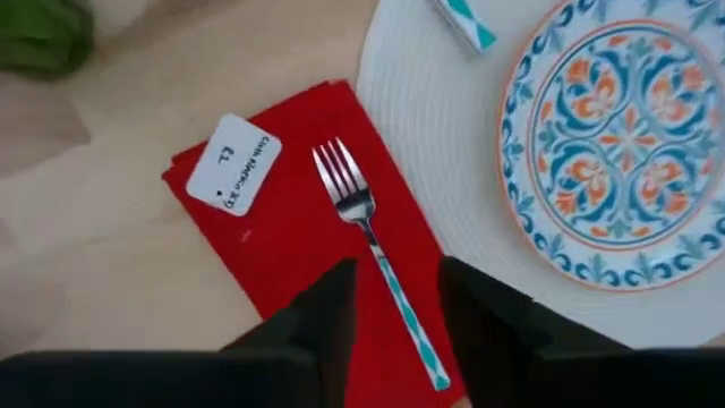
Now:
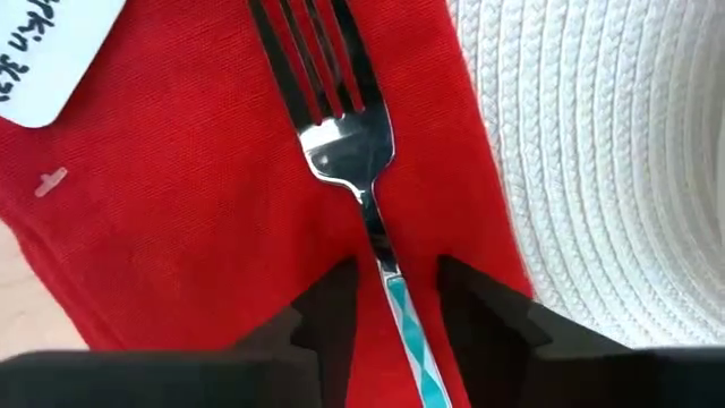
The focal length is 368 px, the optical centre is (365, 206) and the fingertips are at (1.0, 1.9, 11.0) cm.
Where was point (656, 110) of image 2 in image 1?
[484, 187]
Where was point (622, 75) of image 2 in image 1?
[460, 172]
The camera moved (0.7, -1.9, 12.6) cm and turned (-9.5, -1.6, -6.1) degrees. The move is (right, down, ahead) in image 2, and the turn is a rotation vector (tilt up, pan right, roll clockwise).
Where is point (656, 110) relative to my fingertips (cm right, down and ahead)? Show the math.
Match in image 1: (484, 187)
Lens distortion: small
With the camera's turn undone = (484, 187) rotated by (9.5, 1.6, 6.1) degrees = (503, 138)
Shift in x = 503 - 656 = -153 px
Pixels from centre = 503 - 365 = 138 px
Depth = (focal length * move right - pixels from centre * move ahead) / shift = (368 * 0.7 - 138 * 12.6) / (-153) = (257.6 - 1738.8) / (-153) = -1481.2 / (-153) = 9.7 cm
Right of the camera ~ 7.8 cm
Down from the camera ~ -2.6 cm
Offset = (right, down, depth) - fingertips = (7.8, -2.6, 9.7) - (1.0, 1.9, 11.0) = (6.8, -4.5, -1.3) cm
Between the fingers? no
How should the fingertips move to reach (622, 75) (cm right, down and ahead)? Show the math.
Match in image 1: (460, 172)
Lens distortion: small
With the camera's turn undone = (460, 172) rotated by (9.5, 1.6, 6.1) degrees = (480, 120)
Shift in x = 480 - 622 = -142 px
Pixels from centre = 480 - 365 = 115 px
Depth = (focal length * move right - pixels from centre * move ahead) / shift = (368 * 0.7 - 115 * 12.6) / (-142) = (257.6 - 1449) / (-142) = -1191.4 / (-142) = 8.4 cm
Right of the camera = (x - centre x) * depth / focal length = (622 - 365) * 8.4 / 368 = 5.9 cm
Down from the camera = (y - centre y) * depth / focal length = (75 - 206) * 8.4 / 368 = -3.0 cm
Offset = (right, down, depth) - fingertips = (5.9, -3.0, 8.4) - (1.0, 1.9, 11.0) = (4.9, -4.9, -2.6) cm
Between the fingers? no
